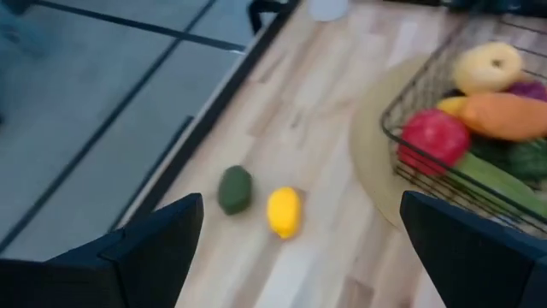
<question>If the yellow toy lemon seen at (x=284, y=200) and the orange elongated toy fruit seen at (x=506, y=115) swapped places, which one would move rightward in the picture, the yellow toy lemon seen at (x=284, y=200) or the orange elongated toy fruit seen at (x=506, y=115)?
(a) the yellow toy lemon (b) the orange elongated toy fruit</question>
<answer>(a)</answer>
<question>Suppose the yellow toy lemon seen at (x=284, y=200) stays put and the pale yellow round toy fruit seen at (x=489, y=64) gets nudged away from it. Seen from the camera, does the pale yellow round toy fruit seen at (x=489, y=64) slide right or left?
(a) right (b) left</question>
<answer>(a)</answer>
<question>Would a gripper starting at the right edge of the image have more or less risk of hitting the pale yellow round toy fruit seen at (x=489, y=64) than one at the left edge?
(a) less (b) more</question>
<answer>(b)</answer>
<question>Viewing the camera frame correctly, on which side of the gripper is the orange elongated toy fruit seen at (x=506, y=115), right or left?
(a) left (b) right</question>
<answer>(b)</answer>
